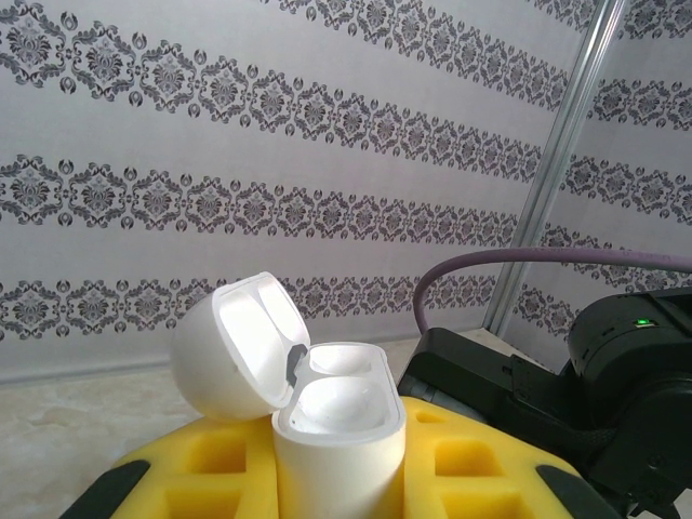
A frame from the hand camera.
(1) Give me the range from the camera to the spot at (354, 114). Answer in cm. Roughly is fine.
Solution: 58 cm
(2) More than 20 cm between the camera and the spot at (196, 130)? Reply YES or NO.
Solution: YES
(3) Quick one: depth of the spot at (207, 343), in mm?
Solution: 66 mm
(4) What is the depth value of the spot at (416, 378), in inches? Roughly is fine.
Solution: 9 in
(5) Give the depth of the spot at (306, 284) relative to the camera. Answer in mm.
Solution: 641 mm
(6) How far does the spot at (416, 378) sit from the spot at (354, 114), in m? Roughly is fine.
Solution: 0.44 m
